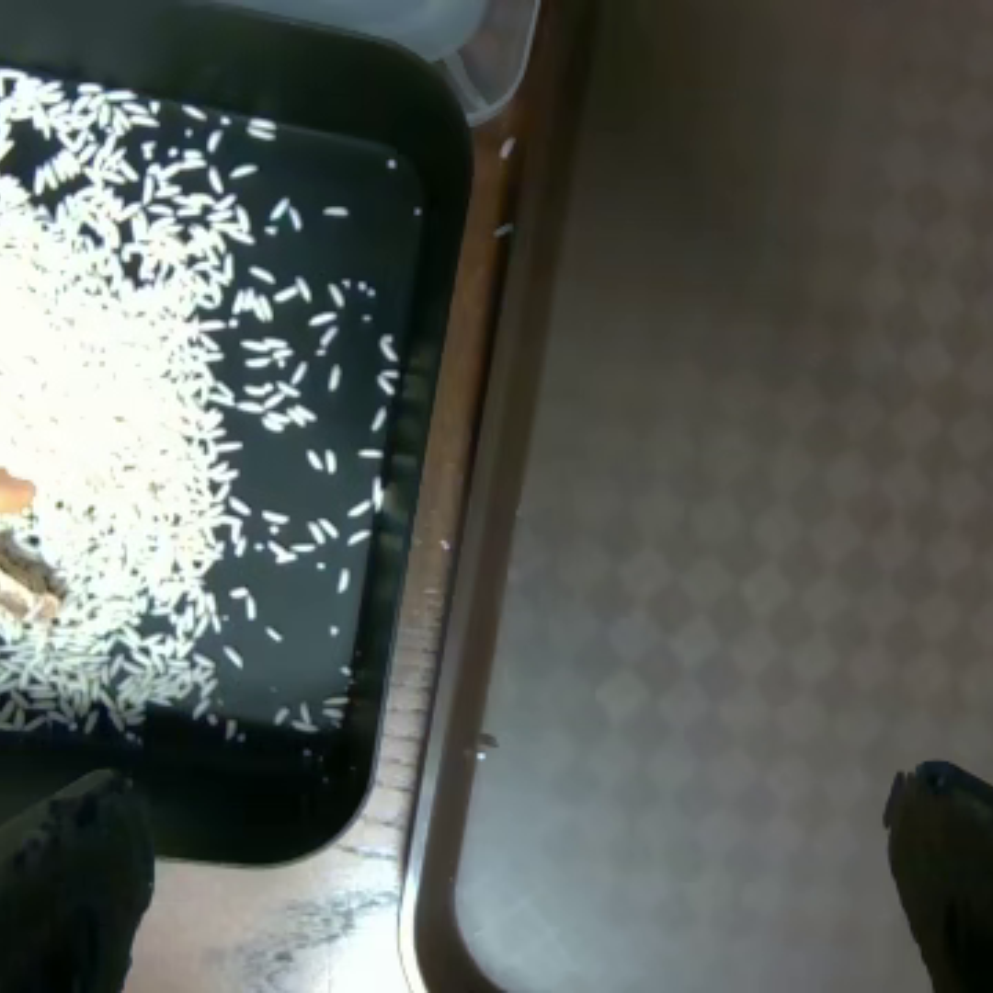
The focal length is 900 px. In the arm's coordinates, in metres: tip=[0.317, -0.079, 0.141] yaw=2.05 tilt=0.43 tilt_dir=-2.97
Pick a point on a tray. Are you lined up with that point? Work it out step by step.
Tray: pixel (252, 784)
Where the gripper would land: (436, 598)
Gap right in the picture ≈ -0.049 m
Gap up in the picture ≈ -0.048 m
Picture right, in the arm's axes = (cos(yaw), sin(yaw)) = (cos(2.05), sin(2.05)) = (-0.461, 0.887)
Picture up, in the arm's axes = (-sin(yaw), cos(yaw)) = (-0.887, -0.461)
Move = gap right × picture right + gap up × picture up = -0.049 × (-0.461, 0.887) + (-0.048) × (-0.887, -0.461) = (0.065, -0.021) m
Goal = tip + move = (0.317, -0.079) + (0.065, -0.021) = (0.382, -0.100) m
Distance to move = √(0.065² + (-0.021)²) = 0.068 m
Lined up (within 0.02 m)? 0.068 ≥ 0.02, so no
